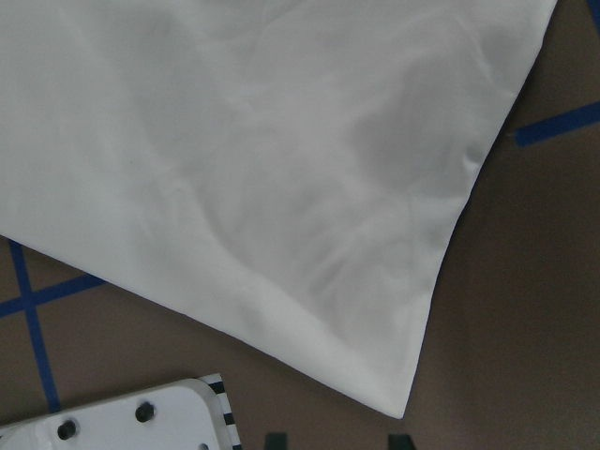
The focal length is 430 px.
Operator: Give the depth of the surface at (x=398, y=396) relative to the camera.
Robot: 232 mm
Operator: Give the depth of the surface at (x=500, y=91) relative to the camera.
Robot: 225 mm
Operator: Give the depth of the surface at (x=378, y=149) relative to the camera.
Robot: 239 mm
